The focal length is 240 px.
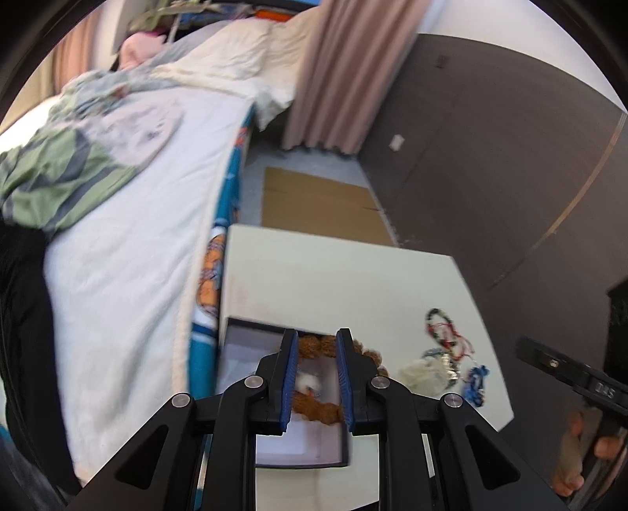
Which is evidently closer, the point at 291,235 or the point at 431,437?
the point at 431,437

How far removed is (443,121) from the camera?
0.897 meters

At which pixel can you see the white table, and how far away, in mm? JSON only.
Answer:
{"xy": [314, 275], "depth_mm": 325}

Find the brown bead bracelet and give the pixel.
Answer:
[314,407]

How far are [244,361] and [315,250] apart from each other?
0.193 meters

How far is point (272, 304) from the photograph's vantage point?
0.908 feet

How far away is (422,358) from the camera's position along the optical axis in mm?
299

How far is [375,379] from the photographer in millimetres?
80

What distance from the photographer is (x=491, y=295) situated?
680 millimetres

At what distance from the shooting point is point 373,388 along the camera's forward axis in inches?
2.95

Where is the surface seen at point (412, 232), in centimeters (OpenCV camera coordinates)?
(48.6, -20.6, 113.3)

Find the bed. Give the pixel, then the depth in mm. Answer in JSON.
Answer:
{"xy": [118, 275], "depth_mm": 217}

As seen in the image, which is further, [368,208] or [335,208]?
[368,208]

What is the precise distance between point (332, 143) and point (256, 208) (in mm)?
901

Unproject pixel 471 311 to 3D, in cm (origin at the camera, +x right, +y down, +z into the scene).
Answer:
(29.8, 7.4, 39.1)

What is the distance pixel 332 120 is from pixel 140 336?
5.540 ft

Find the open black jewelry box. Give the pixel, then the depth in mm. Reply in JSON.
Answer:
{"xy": [243, 354], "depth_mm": 225}

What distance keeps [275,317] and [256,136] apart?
1614 millimetres

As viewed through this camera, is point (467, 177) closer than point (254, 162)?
Yes

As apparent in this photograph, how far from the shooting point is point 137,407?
0.500 feet

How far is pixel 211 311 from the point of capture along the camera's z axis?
0.823 ft
